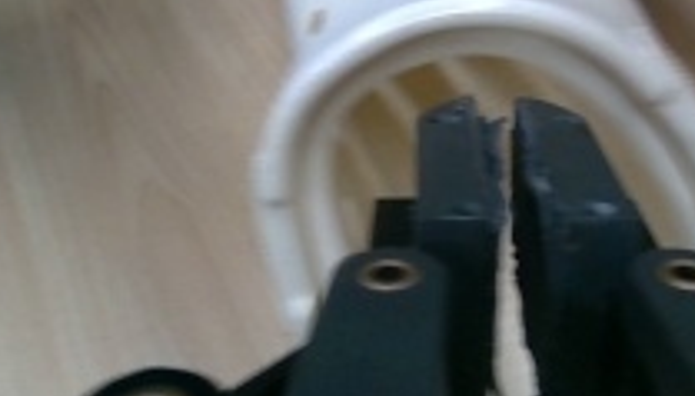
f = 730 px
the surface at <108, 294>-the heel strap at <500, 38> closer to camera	The heel strap at <500, 38>
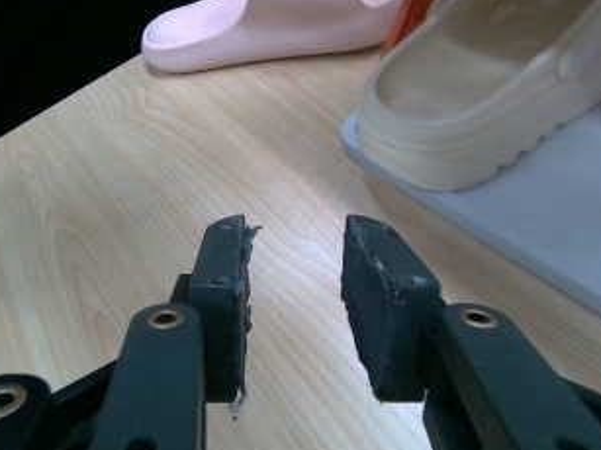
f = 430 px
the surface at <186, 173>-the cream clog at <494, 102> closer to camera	The cream clog at <494, 102>
